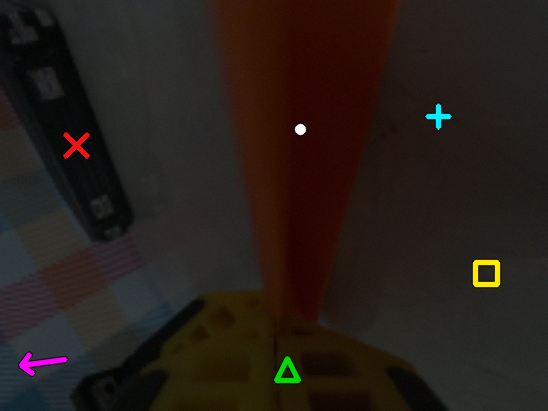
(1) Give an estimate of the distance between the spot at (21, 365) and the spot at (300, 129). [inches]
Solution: 28.1 in
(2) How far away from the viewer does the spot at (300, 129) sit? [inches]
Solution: 4.6 in
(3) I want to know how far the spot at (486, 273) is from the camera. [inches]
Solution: 4.0 in
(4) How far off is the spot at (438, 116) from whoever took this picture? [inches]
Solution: 3.6 in
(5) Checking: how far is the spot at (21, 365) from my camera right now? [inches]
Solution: 23.0 in
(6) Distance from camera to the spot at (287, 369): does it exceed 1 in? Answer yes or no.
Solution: Yes
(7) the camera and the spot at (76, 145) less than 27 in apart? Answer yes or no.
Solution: Yes
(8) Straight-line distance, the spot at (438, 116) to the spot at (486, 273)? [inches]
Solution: 2.0 in
